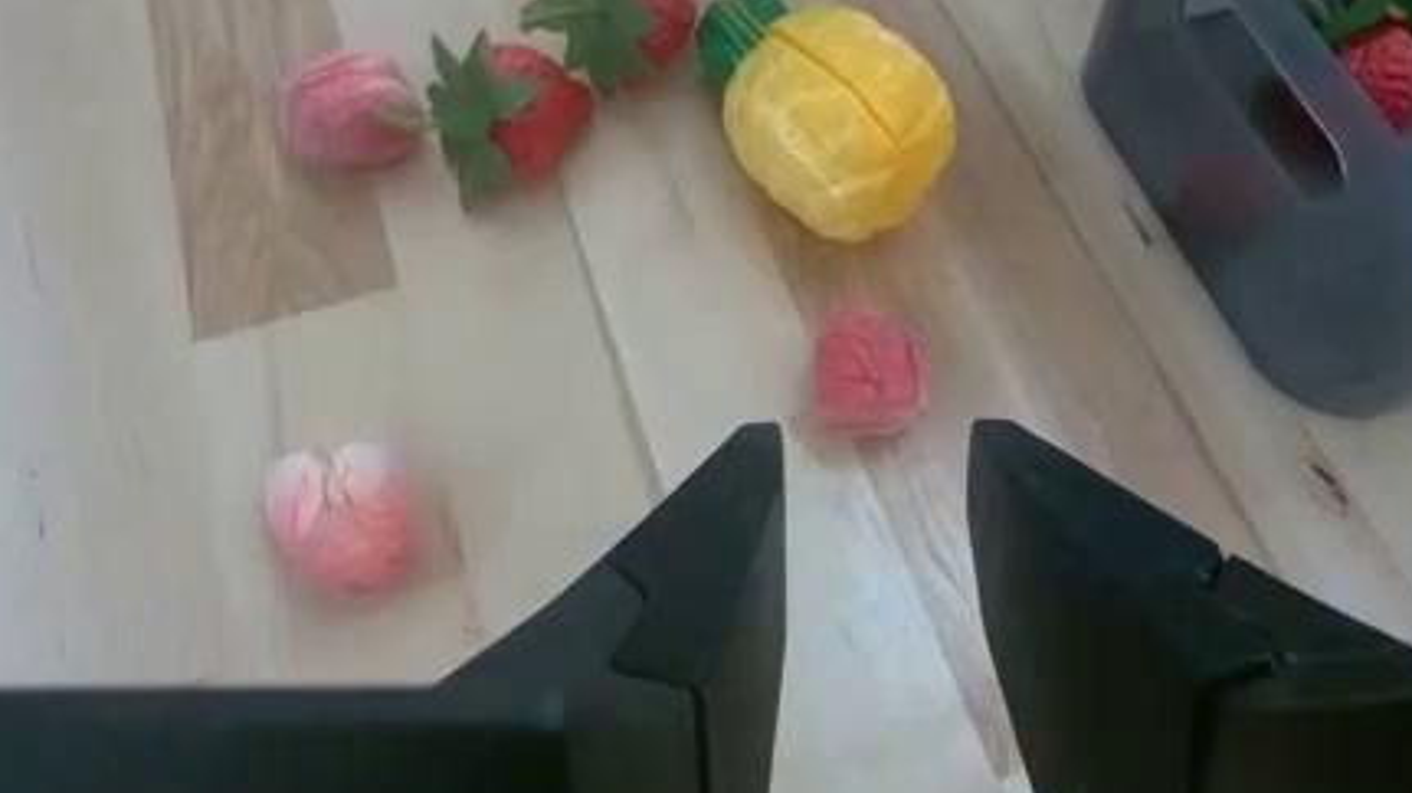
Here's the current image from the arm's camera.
Query: How wide is the fruit seen at 833,93, for grasping purposes in m?
Result: 0.046 m
Query: Farther one, the red strawberry seen at 1380,57 or the fruit seen at 833,93?
Result: the red strawberry
Query: Measure the red strawberry seen at 1380,57 to the fruit seen at 833,93, straight line. Measure in m.
Result: 0.152 m
